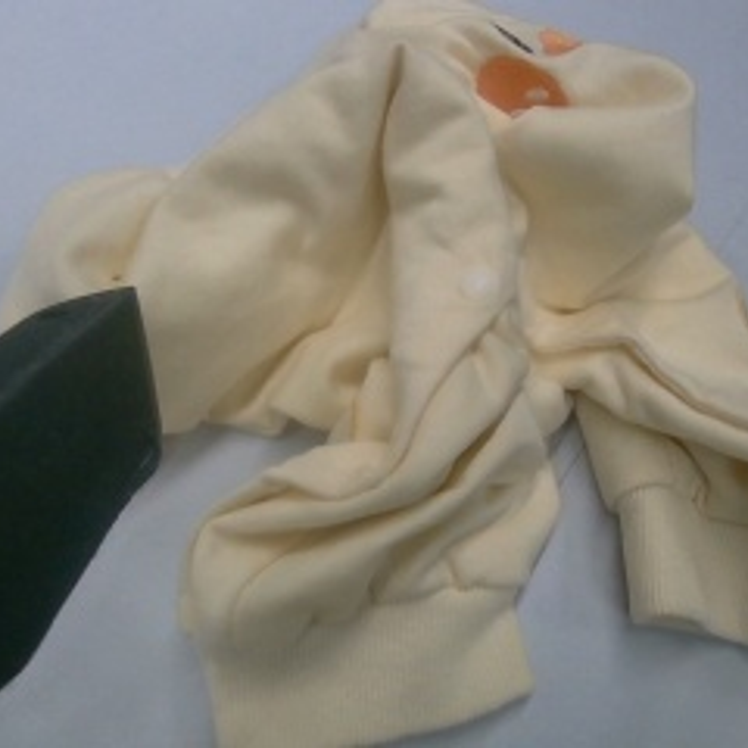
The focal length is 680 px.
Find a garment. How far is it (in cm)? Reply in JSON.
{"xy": [428, 275], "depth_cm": 17.3}
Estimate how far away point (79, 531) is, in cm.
7.0
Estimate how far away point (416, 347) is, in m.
0.165
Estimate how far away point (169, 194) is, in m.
0.178
